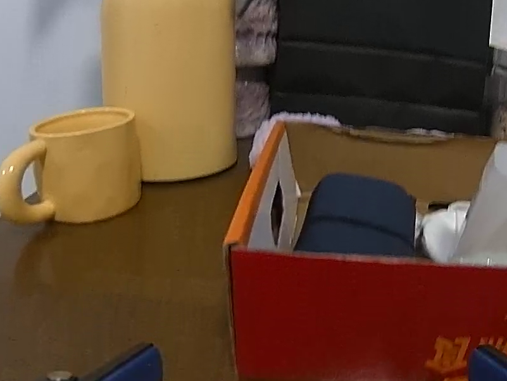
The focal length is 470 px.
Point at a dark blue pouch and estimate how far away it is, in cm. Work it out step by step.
Location: (353, 220)
Edge pixels: (306, 211), (416, 218)
Span in pixels = √((416 − 306)² + (218 − 211)²) = 110 px
Physical span ≈ 7.1 cm
Distance from the camera = focal length × physical span / span in pixels = 470 × 7.1 / 110 = 30.3 cm
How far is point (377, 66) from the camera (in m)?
0.527
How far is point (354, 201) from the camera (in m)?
0.295
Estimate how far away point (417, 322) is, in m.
0.189
